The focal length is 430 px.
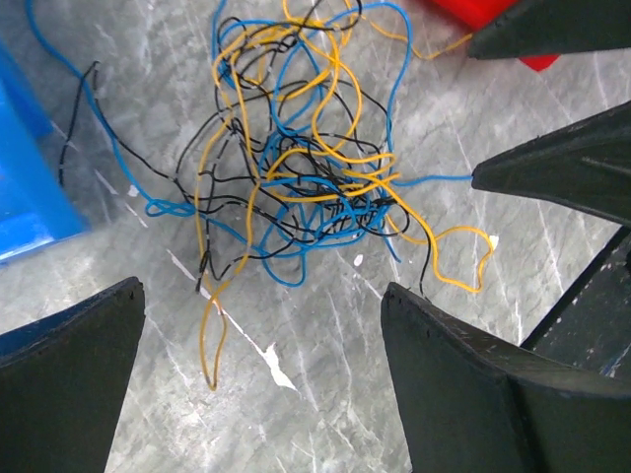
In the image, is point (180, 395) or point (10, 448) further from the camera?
point (180, 395)

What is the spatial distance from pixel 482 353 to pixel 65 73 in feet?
0.790

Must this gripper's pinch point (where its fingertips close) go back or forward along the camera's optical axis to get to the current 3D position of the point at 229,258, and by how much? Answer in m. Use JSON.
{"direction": "forward", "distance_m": 0.100}

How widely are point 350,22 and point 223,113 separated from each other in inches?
4.15

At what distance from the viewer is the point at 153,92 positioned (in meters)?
0.235

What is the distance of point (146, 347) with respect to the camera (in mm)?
232

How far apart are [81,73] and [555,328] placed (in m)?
0.363

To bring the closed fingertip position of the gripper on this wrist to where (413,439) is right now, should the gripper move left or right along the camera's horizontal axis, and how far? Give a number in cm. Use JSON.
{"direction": "right", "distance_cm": 4.5}

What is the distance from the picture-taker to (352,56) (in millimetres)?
278

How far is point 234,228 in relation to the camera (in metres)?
0.250

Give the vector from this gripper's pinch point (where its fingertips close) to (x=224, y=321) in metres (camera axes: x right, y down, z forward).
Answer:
(-0.035, 0.032, 0.099)

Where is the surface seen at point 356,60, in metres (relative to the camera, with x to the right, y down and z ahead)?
(0.026, -0.114, 0.279)

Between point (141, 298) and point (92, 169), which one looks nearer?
point (141, 298)

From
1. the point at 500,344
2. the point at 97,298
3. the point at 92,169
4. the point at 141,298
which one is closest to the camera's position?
the point at 500,344

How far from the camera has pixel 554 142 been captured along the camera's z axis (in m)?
0.149

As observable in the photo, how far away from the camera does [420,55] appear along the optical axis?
29.5cm

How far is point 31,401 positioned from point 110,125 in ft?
0.610

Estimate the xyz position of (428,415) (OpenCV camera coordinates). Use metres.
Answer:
(0.027, 0.043, 0.104)

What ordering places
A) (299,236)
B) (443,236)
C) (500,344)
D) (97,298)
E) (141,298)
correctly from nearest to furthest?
(500,344)
(97,298)
(141,298)
(299,236)
(443,236)

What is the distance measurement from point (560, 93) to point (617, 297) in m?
0.166

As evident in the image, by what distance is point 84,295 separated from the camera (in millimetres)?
221

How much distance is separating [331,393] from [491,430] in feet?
0.682

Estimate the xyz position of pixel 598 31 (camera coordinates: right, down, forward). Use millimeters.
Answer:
(123, -90, 195)

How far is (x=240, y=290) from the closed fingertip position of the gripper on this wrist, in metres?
0.107

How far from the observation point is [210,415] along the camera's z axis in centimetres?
24.4

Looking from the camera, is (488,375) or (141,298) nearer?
(488,375)

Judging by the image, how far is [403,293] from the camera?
0.131 meters
